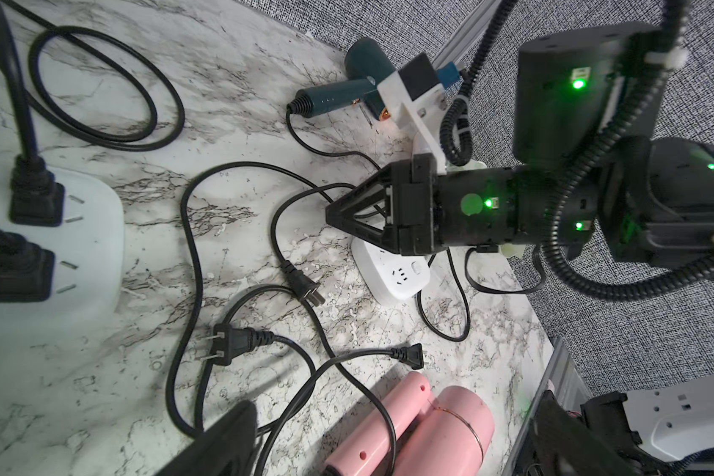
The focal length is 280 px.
Operator: Which is nearer the fingertip pads, the white square power strip or the black plug at (234, 342)? Use a full sentence.
Robot: Of the two candidates, the white square power strip and the black plug at (234, 342), the one nearest the TCP is the black plug.
